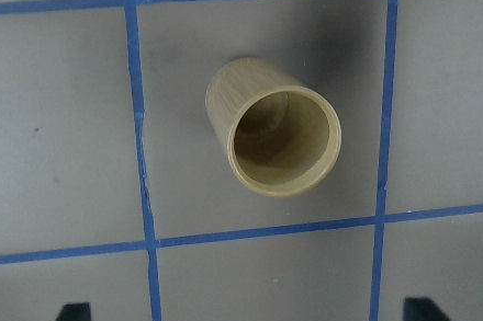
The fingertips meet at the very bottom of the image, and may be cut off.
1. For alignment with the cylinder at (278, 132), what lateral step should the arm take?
Right by 2.1 inches.
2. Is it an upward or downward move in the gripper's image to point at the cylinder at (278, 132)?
Up.
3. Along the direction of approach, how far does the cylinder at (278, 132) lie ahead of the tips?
~12.2 inches.
